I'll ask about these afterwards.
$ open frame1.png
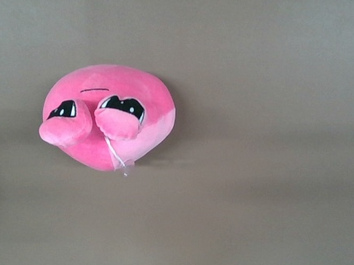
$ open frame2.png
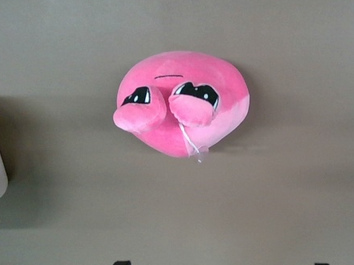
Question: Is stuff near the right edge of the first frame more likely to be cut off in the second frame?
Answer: Yes

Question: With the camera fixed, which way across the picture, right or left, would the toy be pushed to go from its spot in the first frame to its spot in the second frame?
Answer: Right

